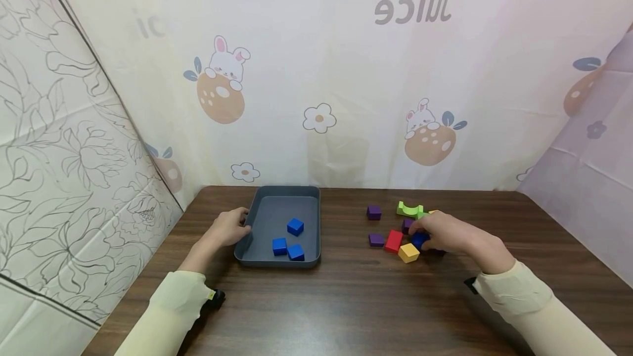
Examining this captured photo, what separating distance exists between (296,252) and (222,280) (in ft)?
0.546

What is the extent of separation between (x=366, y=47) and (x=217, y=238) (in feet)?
1.753

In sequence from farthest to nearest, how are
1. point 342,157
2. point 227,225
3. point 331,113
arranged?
point 342,157 → point 331,113 → point 227,225

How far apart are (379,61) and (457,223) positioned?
40.3 cm

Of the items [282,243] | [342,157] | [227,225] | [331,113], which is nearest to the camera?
[227,225]

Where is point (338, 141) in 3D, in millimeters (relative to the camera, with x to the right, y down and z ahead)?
(84, -113, 629)

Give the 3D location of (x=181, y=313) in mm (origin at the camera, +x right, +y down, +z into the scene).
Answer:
(-196, 233, 358)

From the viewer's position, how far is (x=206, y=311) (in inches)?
17.00

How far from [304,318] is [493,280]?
1.039 feet

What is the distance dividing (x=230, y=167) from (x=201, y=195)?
5.62 inches

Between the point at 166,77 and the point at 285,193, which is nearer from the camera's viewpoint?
the point at 166,77

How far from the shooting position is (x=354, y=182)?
699 millimetres

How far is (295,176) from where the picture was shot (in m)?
0.719

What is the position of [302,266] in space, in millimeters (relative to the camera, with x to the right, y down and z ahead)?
(-13, 214, 506)

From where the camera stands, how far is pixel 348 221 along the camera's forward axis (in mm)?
610

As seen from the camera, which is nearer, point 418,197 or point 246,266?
point 246,266

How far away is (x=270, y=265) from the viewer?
50.9 centimetres

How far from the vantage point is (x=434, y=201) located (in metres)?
0.638

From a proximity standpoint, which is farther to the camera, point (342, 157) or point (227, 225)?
point (342, 157)

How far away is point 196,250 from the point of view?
1.388 feet

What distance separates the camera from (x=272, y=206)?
25.85 inches

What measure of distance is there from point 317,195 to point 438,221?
1.082 ft

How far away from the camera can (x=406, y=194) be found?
695 millimetres
